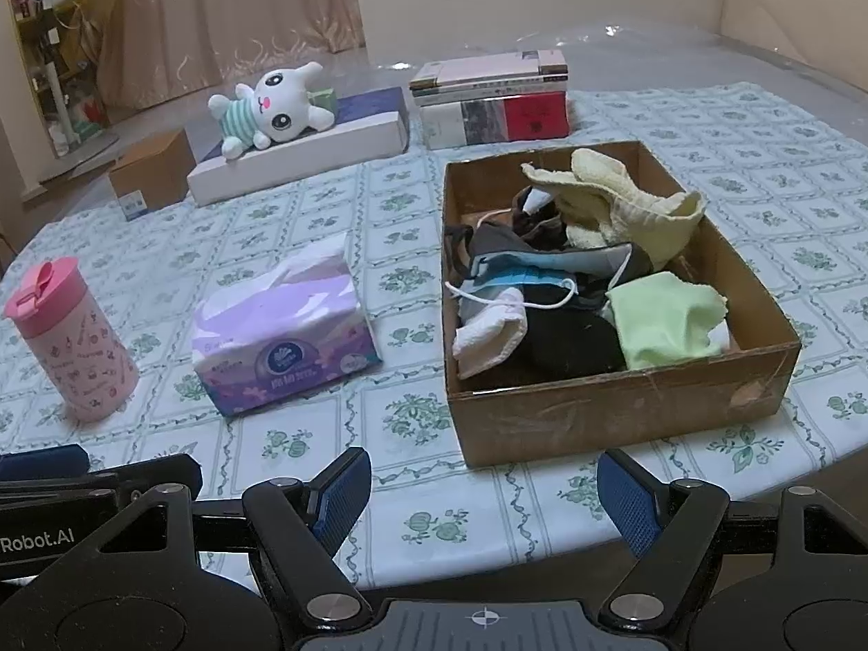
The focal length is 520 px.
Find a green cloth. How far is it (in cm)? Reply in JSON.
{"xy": [666, 316], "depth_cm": 32.8}
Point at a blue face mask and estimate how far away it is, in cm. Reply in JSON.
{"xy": [521, 276], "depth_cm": 38.1}
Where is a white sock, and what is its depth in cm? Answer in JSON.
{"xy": [493, 333], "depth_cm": 31.5}
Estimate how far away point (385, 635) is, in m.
0.05
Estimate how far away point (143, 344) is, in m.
0.47
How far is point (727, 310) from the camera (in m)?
0.36
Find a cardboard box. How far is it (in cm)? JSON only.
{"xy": [624, 402], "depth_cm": 28.3}
